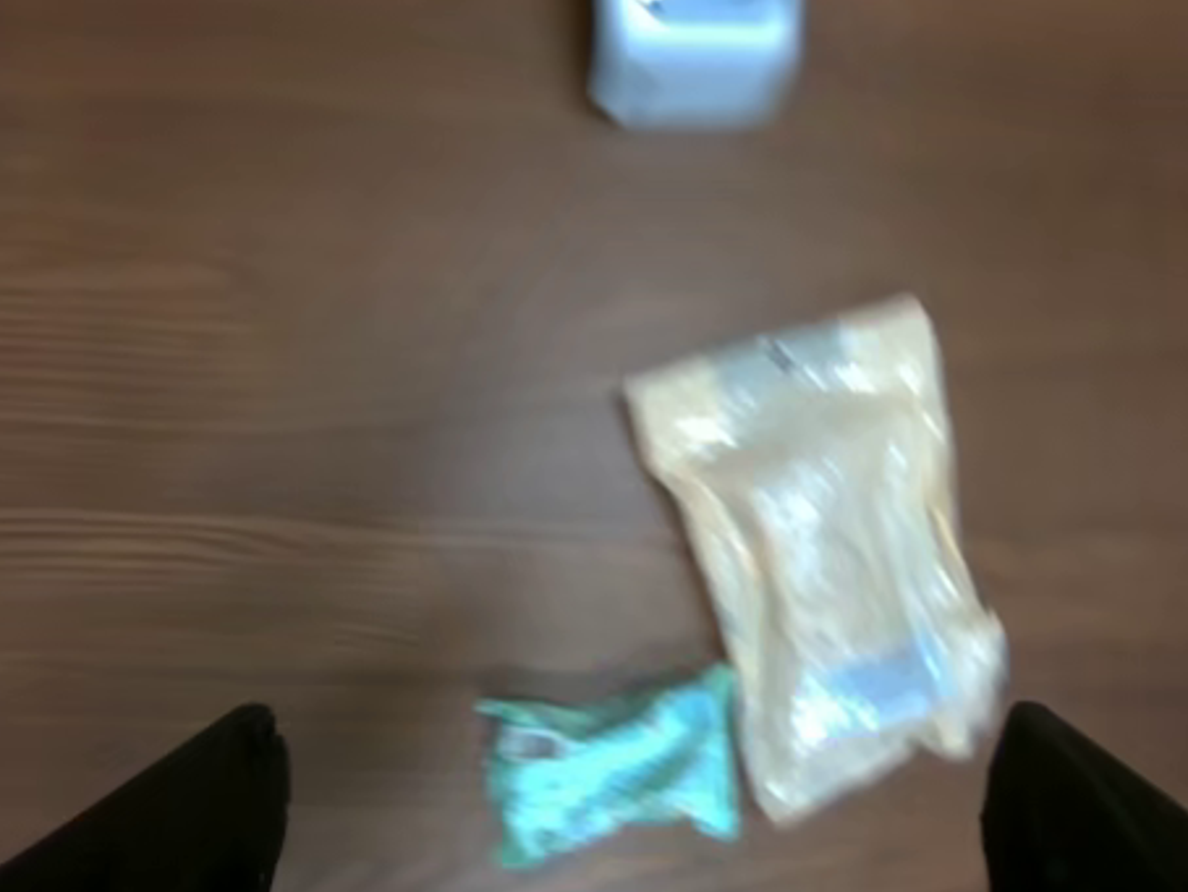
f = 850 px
Before I do anything, I need to know how wide the white packet at (791, 427) is. Answer in a sentence. Answer: For the white packet at (791, 427), the width is 0.13 meters.
So how long's the white packet at (791, 427)? Answer in a sentence. Answer: The longest visible dimension of the white packet at (791, 427) is 0.23 meters.
Range to the crinkled green plastic packet at (613, 765)? Answer in a sentence. Answer: The crinkled green plastic packet at (613, 765) appears at a camera distance of 0.40 meters.
